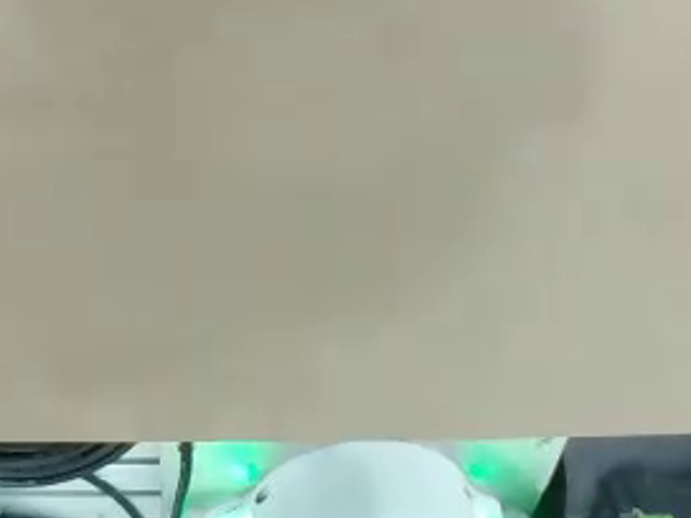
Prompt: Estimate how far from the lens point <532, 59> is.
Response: In this image, the depth of point <532, 59> is roughly 22.2 cm.

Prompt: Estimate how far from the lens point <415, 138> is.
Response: In this image, the depth of point <415, 138> is roughly 23.3 cm.

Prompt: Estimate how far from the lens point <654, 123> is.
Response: In this image, the depth of point <654, 123> is roughly 23.2 cm.

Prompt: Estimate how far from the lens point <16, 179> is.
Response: In this image, the depth of point <16, 179> is roughly 23.5 cm.

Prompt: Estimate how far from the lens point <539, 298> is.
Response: In this image, the depth of point <539, 298> is roughly 26.2 cm.

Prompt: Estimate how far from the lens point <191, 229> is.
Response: In this image, the depth of point <191, 229> is roughly 24.6 cm.

